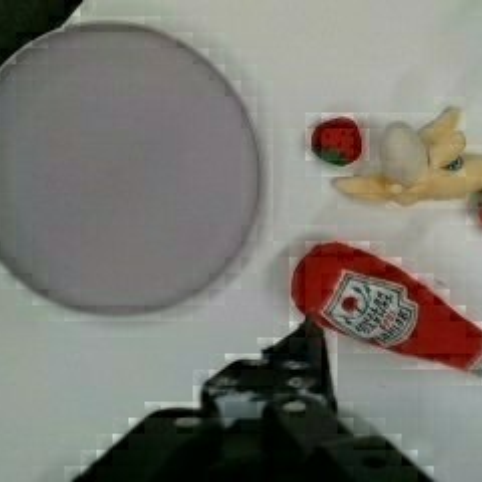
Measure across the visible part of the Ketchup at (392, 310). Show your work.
Actual span: about 6.6 cm
Edges: (378, 347), (407, 274)
Span in the image = sqrt((407 - 378)^2 + (347 - 274)^2) = 79 px
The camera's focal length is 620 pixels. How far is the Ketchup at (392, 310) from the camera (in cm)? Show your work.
Depth = focal length * actual span / span in the image = 620 * 6.6 / 79 = 51.8 cm
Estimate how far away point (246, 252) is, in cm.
54.7
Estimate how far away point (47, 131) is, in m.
0.514
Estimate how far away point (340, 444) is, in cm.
9.1
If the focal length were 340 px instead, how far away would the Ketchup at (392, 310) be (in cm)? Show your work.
Depth = focal length * actual span / span in the image = 340 * 6.6 / 79 = 28.4 cm
